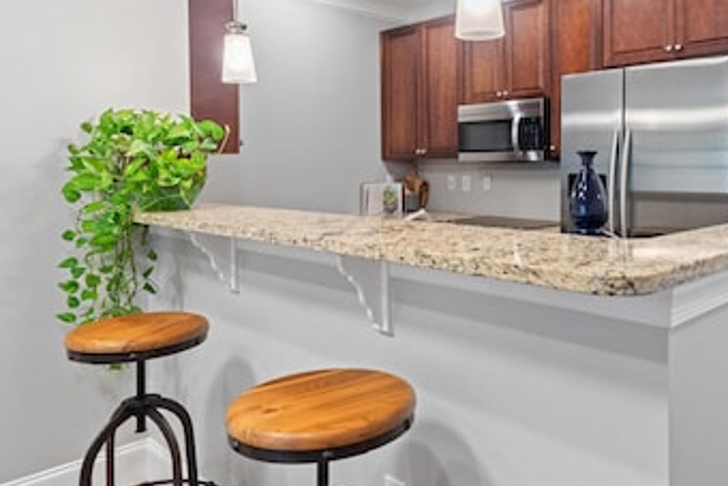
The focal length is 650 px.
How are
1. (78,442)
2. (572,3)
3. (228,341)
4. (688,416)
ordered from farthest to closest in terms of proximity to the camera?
(572,3)
(78,442)
(228,341)
(688,416)

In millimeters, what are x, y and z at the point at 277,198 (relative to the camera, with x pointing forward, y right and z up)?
(4594, -562, 325)

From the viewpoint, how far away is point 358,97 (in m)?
4.94

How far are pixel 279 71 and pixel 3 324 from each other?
2452mm

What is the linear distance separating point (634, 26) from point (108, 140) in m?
2.66

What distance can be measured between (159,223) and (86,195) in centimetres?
62

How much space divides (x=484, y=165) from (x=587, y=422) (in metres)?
3.63

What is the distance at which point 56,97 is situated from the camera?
2.64m

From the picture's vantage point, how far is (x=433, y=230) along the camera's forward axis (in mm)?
1617

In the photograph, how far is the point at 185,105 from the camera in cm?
294

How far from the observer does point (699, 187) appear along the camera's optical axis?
2.73 metres

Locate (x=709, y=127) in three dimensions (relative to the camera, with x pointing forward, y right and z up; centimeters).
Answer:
(265, 155, 51)

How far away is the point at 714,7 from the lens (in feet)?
9.58

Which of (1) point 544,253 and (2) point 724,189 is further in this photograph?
(2) point 724,189

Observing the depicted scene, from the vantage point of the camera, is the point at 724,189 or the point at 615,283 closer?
the point at 615,283

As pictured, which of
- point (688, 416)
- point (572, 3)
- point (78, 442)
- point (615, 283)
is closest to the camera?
point (615, 283)

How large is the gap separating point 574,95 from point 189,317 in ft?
7.43

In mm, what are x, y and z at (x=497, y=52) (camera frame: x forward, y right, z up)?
(4053, 881, 1253)

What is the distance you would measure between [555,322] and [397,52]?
3929mm

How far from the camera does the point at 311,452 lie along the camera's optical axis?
1.28 m

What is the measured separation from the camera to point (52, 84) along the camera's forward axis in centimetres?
263

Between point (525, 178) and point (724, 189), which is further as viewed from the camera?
point (525, 178)

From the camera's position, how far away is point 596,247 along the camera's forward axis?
1242mm
